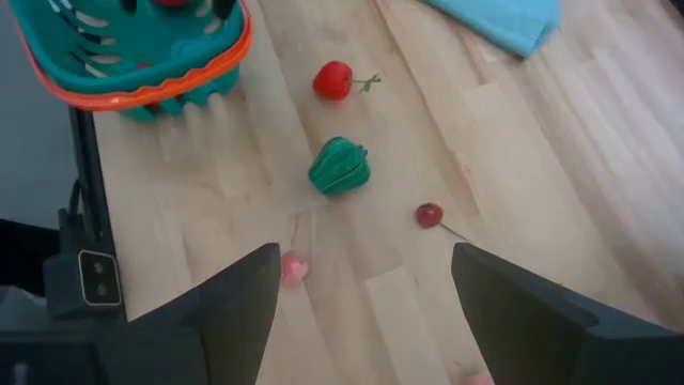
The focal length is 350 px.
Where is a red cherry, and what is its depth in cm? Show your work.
Position in the image: (429, 212)
Opposite edges: (416, 216), (442, 216)
Size in pixels = 442 − 416 = 26 px
Real size ≈ 2.5 cm
Distance = focal length × real size / size in pixels = 350 × 2.5 / 26 = 33.7 cm
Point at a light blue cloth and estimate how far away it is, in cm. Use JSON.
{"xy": [516, 22], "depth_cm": 41.1}
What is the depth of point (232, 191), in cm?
33.0
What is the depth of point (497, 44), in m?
0.41
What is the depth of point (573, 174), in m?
0.37
